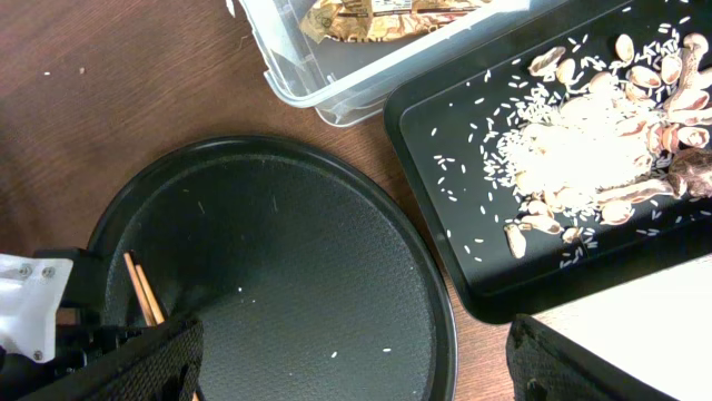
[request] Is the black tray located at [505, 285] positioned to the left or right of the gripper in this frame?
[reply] Right.
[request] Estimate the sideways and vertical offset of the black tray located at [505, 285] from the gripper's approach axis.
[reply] Right: 12.1 cm, down: 11.1 cm.
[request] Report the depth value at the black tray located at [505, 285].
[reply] 28.8 cm.
